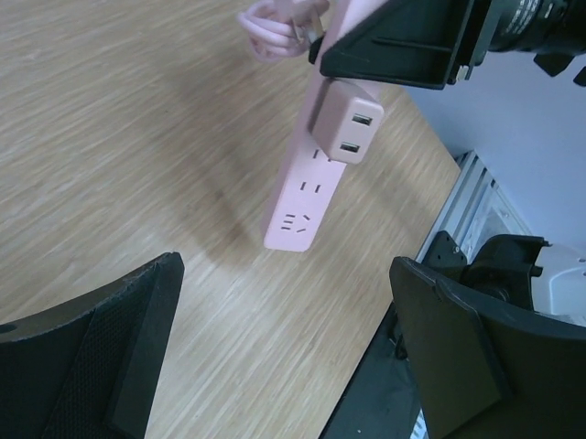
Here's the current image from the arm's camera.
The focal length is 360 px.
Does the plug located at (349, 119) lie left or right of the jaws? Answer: right
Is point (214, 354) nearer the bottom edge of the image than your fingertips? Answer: yes
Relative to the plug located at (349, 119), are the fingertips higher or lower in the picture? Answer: lower
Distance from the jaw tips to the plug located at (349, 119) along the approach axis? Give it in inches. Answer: 3.8
